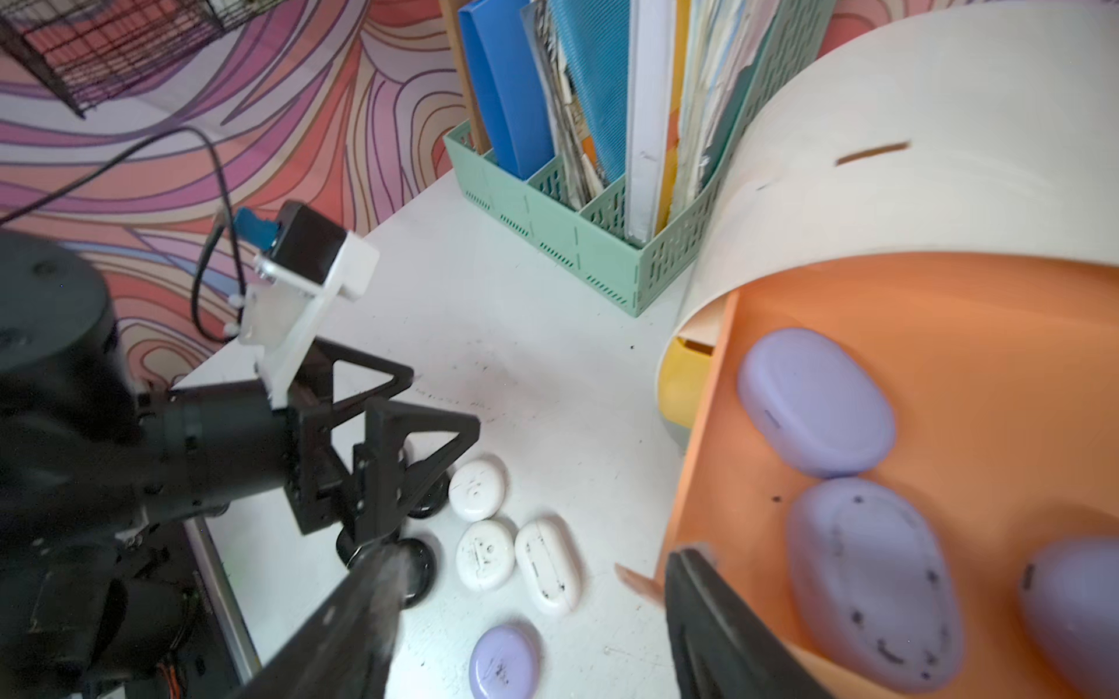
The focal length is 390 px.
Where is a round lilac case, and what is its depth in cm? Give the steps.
Location: (503, 659)
Edge pixels: (470, 662), (538, 662)
Apparent span = 538 - 470 = 68 px
Physical span: about 5.0 cm
Depth = focal length * physical span / apparent span = 390 * 5.0 / 68 = 28.7 cm
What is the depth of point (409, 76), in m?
0.563
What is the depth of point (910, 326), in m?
0.170
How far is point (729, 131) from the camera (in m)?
0.362
